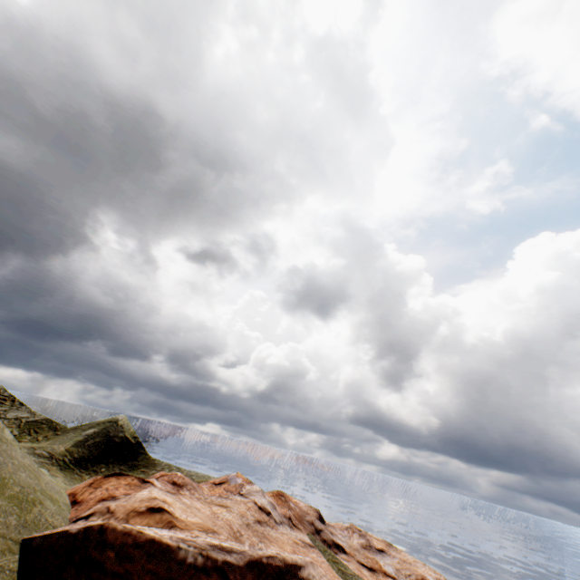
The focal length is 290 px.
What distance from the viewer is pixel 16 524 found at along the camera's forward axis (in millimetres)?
9922

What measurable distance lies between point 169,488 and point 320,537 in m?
15.9

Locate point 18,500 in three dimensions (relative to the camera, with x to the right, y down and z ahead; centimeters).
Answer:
(-993, 771, 1061)

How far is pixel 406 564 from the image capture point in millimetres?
28547

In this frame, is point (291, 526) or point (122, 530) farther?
point (291, 526)

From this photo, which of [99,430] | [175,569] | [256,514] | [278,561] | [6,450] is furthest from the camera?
[99,430]

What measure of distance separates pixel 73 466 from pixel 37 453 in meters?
2.86

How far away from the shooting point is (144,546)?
9.97 m

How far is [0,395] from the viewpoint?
3256 centimetres

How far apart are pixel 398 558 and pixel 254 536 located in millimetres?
22672

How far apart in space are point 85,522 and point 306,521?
20.2 m

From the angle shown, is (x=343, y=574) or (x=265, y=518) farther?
(x=343, y=574)

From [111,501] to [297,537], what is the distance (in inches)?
512

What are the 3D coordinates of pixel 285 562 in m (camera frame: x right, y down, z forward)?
(-0.15, 9.98, 10.62)

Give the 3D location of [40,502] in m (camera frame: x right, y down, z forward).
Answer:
(-9.77, 8.31, 11.34)

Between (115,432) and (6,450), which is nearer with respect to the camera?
(6,450)

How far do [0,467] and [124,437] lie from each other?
20.1 metres

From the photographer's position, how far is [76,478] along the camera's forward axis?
74.5 feet

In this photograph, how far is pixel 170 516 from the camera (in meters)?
12.3

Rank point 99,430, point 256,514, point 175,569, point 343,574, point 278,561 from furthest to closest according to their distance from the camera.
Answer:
point 99,430 > point 343,574 > point 256,514 > point 278,561 > point 175,569

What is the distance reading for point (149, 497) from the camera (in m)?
13.4

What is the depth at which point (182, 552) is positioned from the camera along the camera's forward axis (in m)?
10.2

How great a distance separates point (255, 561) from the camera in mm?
10477
